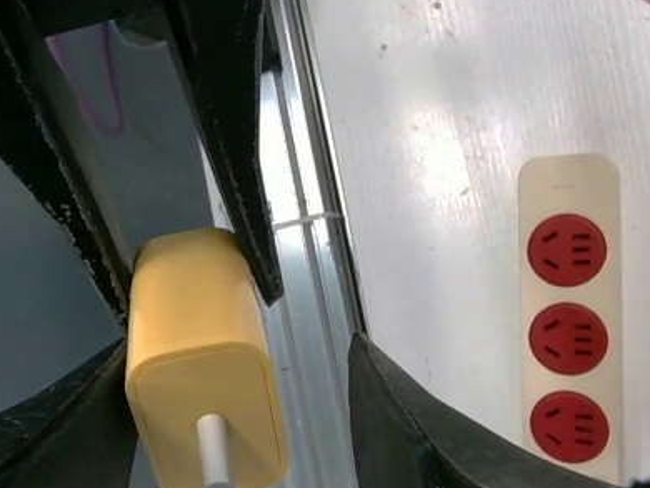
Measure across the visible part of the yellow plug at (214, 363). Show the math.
Physical size ≈ 2.6 cm
Edge pixels: (126, 381), (266, 353)
Size in the image = √((266 − 126)² + (381 − 353)²) = 143 px
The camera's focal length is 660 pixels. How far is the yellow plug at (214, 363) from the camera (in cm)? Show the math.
Distance = focal length × physical size ÷ size in the image = 660 × 2.6 ÷ 143 = 12.0 cm
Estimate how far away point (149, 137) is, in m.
0.509
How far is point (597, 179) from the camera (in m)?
0.321
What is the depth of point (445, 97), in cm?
38.8
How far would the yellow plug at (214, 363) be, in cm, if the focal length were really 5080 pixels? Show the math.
Distance = focal length × physical size ÷ size in the image = 5080 × 2.6 ÷ 143 = 92.4 cm
